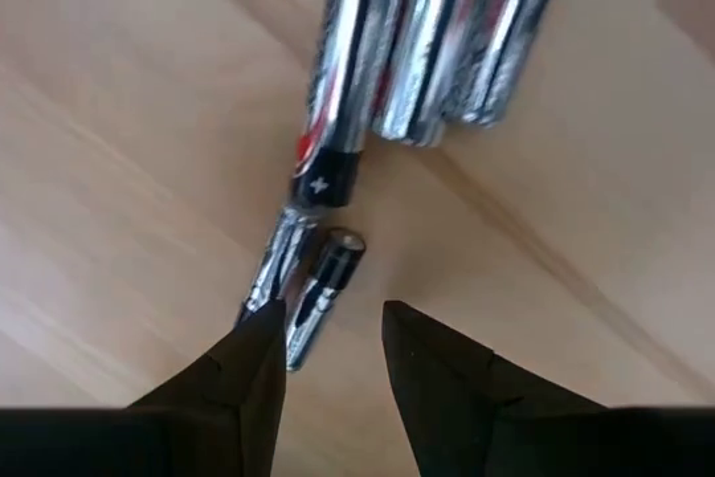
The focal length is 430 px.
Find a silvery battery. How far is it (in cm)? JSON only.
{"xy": [436, 25], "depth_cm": 7.6}
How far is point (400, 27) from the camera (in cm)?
7.8
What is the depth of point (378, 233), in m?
0.11
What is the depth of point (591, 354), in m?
0.10
